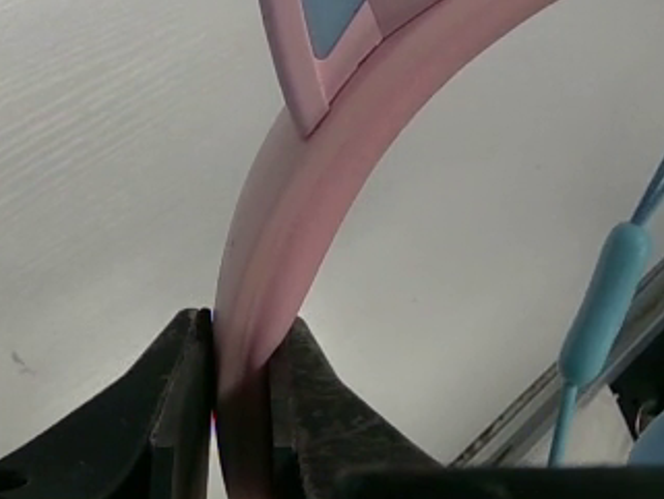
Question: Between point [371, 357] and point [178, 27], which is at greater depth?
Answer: Point [371, 357]

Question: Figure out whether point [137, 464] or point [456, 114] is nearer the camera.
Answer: Point [137, 464]

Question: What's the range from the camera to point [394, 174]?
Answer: 44.3 cm

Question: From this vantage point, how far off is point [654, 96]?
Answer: 56.4 cm

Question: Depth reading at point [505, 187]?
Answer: 48.9 cm

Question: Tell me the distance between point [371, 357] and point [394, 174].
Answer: 9.9 cm

